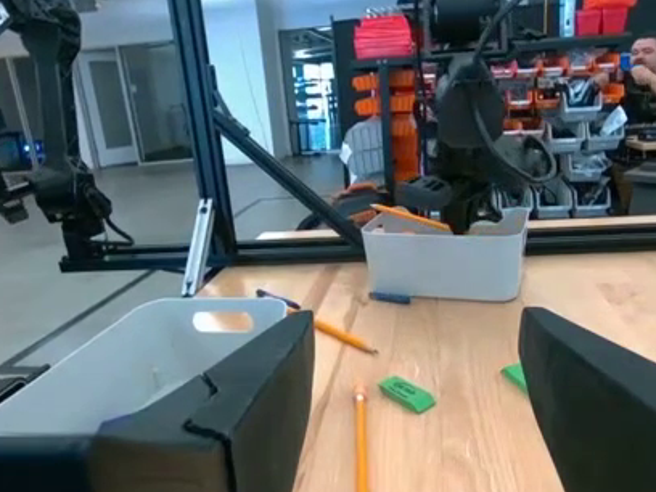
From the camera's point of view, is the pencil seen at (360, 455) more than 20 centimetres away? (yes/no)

Yes

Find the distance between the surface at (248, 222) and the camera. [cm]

389.0

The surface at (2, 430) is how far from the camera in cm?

33.6

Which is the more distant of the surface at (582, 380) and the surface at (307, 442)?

surface at (307, 442)

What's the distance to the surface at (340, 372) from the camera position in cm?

47.9

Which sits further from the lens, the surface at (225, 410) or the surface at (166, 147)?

surface at (166, 147)

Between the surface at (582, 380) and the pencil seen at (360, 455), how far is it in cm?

31.1

